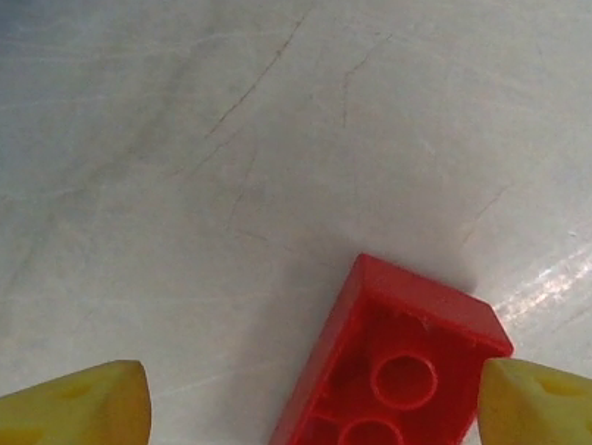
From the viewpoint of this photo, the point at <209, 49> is 0.119 m away.
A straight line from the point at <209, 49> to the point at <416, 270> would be 0.067 m long.
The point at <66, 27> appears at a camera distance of 0.119 m.
